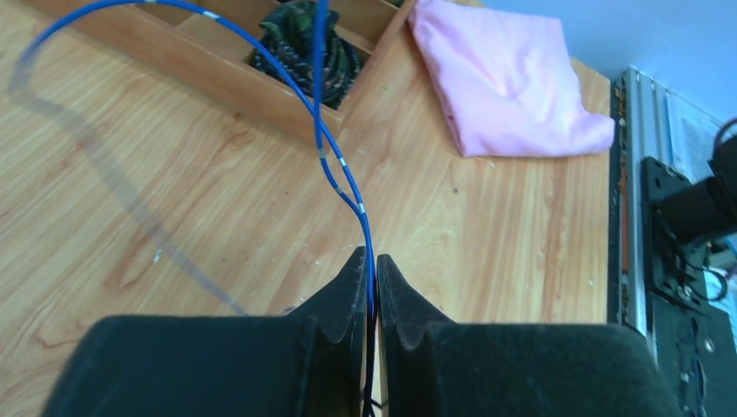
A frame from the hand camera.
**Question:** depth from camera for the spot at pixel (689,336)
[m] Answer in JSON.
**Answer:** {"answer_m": 0.363}

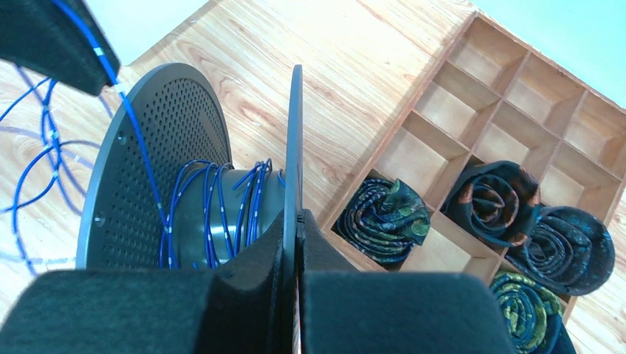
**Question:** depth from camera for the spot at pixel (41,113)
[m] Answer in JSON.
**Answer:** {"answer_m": 0.365}

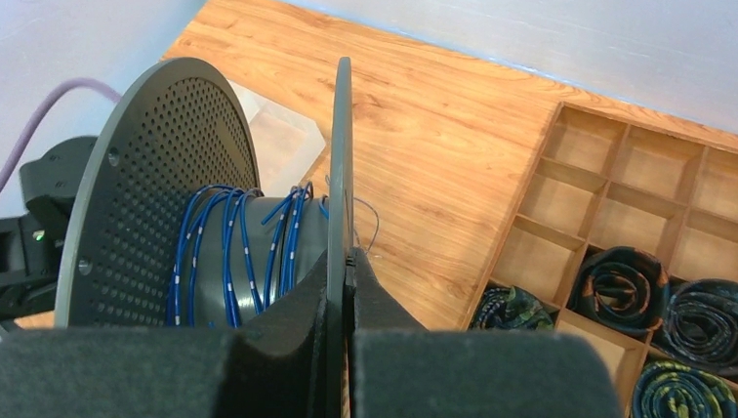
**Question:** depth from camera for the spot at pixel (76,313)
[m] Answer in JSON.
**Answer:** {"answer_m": 0.098}

